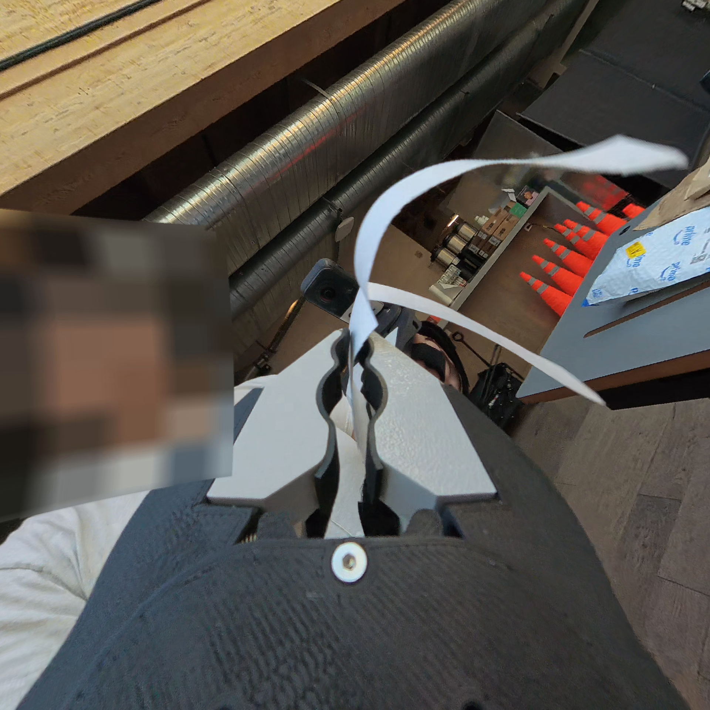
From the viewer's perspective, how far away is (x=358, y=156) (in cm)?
266.7

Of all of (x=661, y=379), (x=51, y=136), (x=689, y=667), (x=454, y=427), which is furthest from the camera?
(x=51, y=136)

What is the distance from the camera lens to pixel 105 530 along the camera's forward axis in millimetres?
281

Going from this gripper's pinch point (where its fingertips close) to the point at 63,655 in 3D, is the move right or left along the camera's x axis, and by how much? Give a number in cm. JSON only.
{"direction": "left", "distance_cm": 4.1}

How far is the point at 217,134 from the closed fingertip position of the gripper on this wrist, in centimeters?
308.8

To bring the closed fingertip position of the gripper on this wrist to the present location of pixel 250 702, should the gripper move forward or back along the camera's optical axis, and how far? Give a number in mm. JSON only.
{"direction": "back", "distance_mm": 116}

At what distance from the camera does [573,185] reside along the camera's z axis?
10.664 ft

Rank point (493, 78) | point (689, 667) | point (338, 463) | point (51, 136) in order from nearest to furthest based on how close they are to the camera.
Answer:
1. point (338, 463)
2. point (689, 667)
3. point (51, 136)
4. point (493, 78)

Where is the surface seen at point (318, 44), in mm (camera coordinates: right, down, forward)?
(-239, -2059, 1978)

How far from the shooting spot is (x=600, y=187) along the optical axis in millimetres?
3136

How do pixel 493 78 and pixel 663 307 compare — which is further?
pixel 493 78

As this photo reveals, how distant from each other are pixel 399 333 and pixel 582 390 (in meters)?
0.153

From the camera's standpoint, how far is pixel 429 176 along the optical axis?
0.120 metres

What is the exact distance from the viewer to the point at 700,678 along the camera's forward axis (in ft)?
2.675

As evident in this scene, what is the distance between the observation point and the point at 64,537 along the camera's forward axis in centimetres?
27.5

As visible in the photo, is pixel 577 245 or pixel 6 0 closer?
pixel 6 0

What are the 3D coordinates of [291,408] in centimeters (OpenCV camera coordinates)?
(-1.9, 1.6, 8.8)

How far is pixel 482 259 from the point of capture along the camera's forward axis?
348.4 centimetres

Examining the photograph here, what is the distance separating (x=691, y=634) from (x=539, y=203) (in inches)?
141.26

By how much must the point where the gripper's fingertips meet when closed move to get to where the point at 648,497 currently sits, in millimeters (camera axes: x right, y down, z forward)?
(1234, 612, 1098)

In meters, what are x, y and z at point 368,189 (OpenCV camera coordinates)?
(0.149, -1.819, 3.282)

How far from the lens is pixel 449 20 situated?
8.507 feet

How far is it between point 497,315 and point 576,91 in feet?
8.912

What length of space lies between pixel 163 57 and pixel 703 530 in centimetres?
315.0

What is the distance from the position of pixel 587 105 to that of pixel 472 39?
1461mm

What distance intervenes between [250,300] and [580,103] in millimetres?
4132

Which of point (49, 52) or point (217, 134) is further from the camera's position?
point (217, 134)
